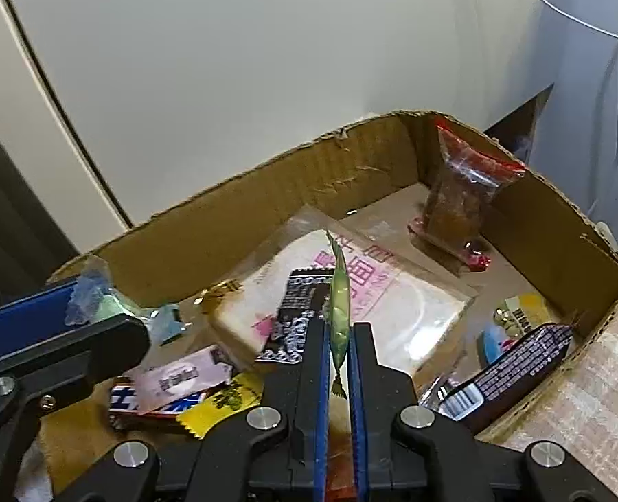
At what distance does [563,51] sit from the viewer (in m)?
0.516

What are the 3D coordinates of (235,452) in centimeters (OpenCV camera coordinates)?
(-1.4, 3.7, 7.1)

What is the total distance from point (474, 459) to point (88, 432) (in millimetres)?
189

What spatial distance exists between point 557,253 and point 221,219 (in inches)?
7.21

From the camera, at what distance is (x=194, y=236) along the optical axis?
0.769 feet

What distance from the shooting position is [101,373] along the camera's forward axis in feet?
0.370

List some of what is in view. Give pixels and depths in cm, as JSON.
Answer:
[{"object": "red-brown jerky pack", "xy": [459, 199], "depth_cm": 20.8}, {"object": "black bar", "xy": [515, 367], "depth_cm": 15.0}, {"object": "thin green sachet", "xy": [340, 301], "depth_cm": 13.2}, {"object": "white bread pack", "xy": [391, 301], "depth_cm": 17.6}, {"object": "open cardboard box", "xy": [255, 199], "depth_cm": 23.9}]

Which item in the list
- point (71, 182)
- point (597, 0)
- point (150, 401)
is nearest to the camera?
point (150, 401)

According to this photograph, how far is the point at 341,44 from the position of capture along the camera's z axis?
0.307m

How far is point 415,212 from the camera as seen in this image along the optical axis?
0.266 metres

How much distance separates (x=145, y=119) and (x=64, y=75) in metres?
0.064

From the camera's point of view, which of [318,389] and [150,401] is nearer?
[318,389]

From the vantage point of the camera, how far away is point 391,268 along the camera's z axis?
0.611ft

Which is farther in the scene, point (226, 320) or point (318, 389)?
point (226, 320)

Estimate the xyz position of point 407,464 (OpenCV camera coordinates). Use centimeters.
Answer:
(1.8, 4.1, 7.3)

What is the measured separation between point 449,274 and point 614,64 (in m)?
0.506

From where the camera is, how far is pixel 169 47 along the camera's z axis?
0.232 m

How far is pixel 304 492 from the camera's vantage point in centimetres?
6.8
